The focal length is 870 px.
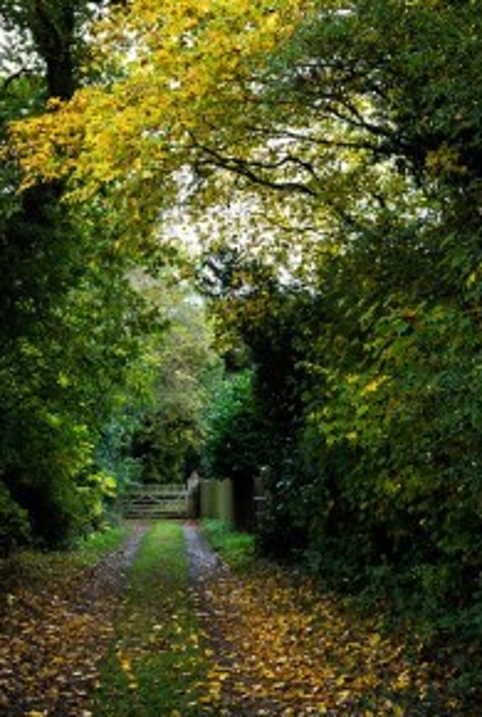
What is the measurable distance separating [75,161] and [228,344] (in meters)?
5.46

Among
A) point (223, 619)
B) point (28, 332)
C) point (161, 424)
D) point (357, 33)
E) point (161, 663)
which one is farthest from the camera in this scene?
point (161, 424)

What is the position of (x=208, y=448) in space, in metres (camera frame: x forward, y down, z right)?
(23.06, 2.25, -0.85)

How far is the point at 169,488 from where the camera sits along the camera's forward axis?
141ft

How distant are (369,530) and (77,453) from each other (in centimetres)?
813

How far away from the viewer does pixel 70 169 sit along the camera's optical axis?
442 inches

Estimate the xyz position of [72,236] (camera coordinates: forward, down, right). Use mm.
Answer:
(13931, -1982, -2727)

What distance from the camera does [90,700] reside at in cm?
750

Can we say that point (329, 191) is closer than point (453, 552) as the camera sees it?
No

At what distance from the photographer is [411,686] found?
22.9 ft

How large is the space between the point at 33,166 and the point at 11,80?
198 inches

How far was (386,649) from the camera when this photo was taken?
8360 mm

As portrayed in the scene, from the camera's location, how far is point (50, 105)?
11.5 metres

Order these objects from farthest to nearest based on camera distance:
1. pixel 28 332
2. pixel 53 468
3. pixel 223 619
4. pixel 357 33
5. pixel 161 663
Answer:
pixel 53 468 → pixel 28 332 → pixel 223 619 → pixel 161 663 → pixel 357 33

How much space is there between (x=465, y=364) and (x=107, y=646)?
5667mm

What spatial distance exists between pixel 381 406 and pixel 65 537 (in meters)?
12.5

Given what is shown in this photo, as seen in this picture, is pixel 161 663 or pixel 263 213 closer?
pixel 161 663

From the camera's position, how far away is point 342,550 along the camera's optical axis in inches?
480

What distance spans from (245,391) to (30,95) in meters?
8.26

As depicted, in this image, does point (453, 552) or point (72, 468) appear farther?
point (72, 468)

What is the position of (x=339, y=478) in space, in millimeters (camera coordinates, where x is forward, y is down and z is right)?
(12272, 1577, 1325)

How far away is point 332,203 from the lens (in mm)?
10036

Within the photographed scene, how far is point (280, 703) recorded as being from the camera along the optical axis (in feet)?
24.5
